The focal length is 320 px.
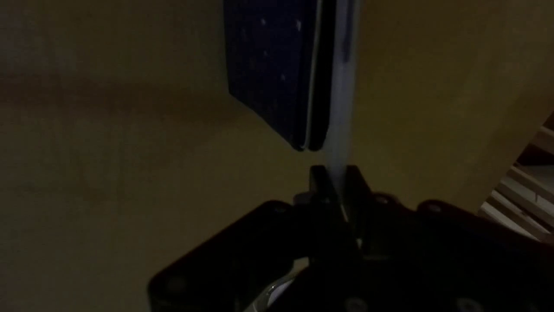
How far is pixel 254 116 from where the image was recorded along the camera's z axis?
0.315 meters

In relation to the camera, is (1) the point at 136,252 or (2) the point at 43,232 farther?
(1) the point at 136,252

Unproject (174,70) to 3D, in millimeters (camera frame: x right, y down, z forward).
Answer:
(-88, -72, 267)

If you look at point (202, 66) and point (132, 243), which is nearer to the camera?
point (202, 66)

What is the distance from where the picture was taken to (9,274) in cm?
33.2

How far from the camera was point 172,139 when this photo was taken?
302 mm

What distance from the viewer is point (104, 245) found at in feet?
1.142

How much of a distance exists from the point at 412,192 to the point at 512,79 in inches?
7.39

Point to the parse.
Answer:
[273, 56]

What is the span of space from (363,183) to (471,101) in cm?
32.7

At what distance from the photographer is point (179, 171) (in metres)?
0.325

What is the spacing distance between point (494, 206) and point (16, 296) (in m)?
0.937

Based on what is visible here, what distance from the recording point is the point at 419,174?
17.48 inches

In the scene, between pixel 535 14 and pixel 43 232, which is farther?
pixel 535 14

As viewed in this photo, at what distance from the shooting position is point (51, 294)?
14.30 inches

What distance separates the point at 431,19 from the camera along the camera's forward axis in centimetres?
31.3

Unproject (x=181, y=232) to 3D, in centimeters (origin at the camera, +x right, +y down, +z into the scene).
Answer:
(-11.3, 8.8, 37.2)

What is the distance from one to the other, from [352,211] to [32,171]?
28.2cm

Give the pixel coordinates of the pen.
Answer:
(342, 108)
